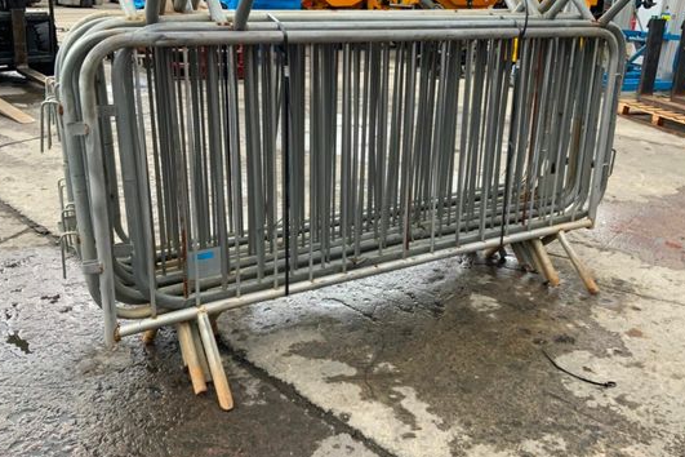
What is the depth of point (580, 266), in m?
3.003
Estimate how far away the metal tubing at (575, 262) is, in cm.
302.2
